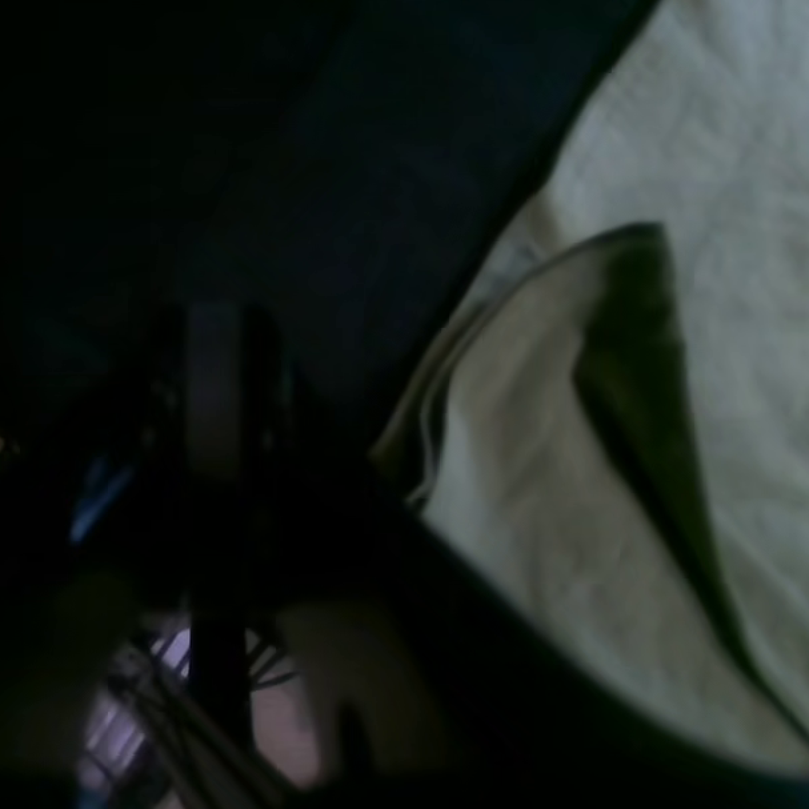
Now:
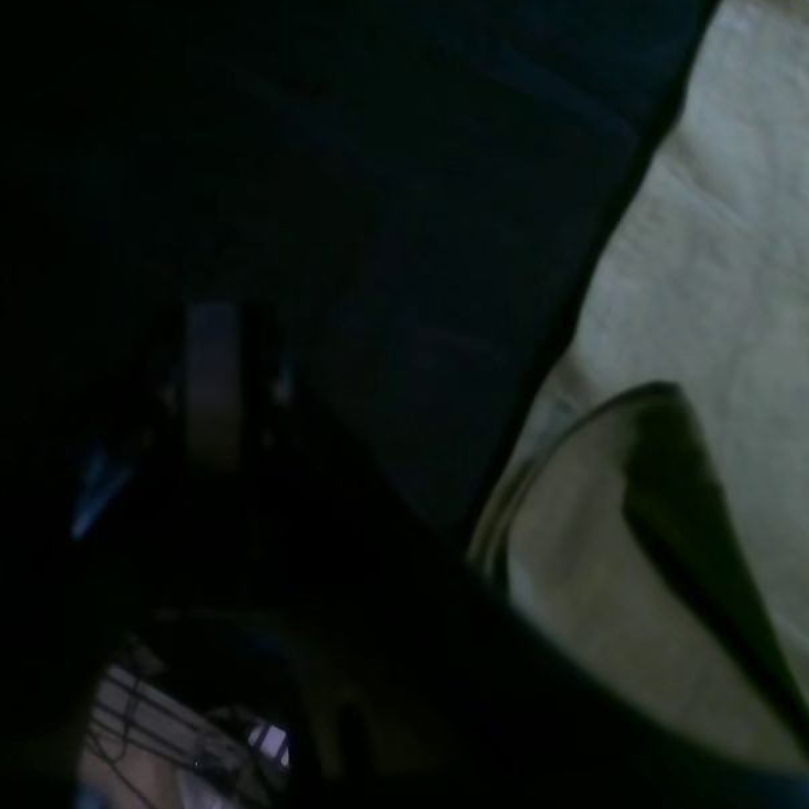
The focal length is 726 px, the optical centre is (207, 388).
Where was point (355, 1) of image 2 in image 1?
out of view
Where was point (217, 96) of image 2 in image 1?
out of view
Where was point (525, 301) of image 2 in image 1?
[503, 132]
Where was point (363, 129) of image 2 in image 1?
out of view
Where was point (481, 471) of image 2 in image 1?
[433, 304]
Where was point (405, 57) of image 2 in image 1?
out of view
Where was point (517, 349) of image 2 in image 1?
[488, 182]
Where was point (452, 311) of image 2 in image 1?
[422, 127]
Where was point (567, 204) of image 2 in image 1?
[561, 34]
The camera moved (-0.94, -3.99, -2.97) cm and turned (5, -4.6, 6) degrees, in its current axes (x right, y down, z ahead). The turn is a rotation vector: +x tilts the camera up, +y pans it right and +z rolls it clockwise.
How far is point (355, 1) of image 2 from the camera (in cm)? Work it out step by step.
Same point in image 1: out of view, so can't triangulate
Depth by eye: about 26.0 cm
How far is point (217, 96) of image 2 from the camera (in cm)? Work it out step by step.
Same point in image 1: out of view, so can't triangulate
Depth by eye: about 23.9 cm
